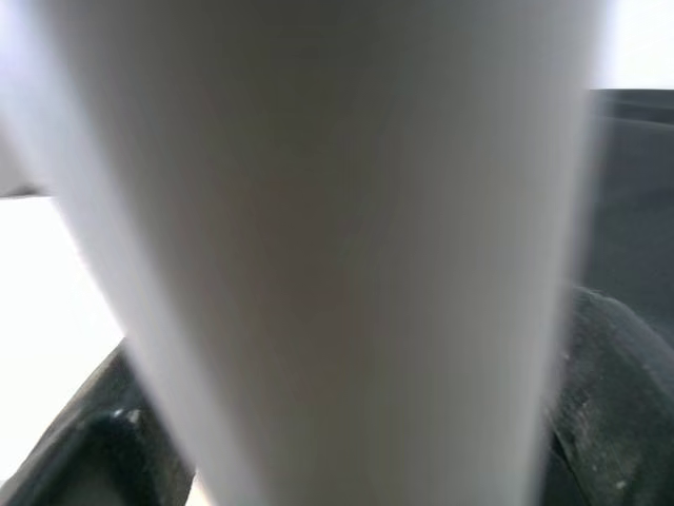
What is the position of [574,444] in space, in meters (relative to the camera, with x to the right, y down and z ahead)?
(0.037, 0.030, 0.066)

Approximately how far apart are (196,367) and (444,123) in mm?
47

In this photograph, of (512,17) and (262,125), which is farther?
(512,17)

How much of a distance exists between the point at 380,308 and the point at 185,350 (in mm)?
29

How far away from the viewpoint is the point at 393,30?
41 millimetres

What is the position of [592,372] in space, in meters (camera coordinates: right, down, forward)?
(0.037, 0.018, 0.061)

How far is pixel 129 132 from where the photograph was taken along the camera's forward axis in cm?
7.0

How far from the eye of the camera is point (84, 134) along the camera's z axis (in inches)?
2.64

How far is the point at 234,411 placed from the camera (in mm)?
62

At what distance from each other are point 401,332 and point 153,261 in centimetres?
3.4

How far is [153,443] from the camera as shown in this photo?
0.06 meters

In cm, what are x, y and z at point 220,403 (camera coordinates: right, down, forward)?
(-1.7, 2.3, 6.3)

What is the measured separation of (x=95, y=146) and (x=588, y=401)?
0.274ft

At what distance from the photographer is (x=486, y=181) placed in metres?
0.06

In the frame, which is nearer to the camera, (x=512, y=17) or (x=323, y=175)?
(x=323, y=175)

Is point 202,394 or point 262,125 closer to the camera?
point 262,125

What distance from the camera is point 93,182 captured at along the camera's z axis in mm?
67

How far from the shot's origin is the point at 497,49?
0.06 metres

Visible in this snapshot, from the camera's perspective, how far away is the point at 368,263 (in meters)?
0.05

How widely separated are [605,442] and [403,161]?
0.166ft

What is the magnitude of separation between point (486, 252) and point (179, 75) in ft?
0.16
